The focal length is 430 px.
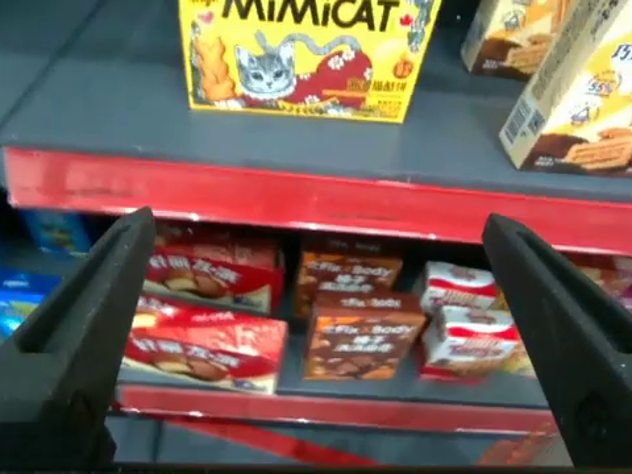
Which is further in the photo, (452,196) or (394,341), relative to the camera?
(394,341)

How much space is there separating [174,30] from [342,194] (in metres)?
0.264

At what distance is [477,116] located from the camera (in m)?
0.425

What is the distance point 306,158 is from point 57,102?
0.201 meters

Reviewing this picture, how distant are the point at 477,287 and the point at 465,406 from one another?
22.8cm

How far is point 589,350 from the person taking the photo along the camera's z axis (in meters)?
0.084

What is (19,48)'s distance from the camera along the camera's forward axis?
369 mm

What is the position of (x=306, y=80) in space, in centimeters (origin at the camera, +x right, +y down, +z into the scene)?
(-0.8, -12.4, 34.1)

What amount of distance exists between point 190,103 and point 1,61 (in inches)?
6.83

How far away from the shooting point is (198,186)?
0.315 m

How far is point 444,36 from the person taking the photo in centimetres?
54.9

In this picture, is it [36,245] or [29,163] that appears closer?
[29,163]

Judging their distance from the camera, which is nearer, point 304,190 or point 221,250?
point 304,190

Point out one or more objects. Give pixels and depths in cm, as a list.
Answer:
- yellow cat box (300, 53): 32.3 cm

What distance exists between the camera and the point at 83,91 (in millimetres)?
340

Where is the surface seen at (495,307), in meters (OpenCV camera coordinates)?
(0.281, 0.111, 0.690)

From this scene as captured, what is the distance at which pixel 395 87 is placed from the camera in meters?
0.358

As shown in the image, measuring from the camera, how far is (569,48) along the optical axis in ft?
1.031
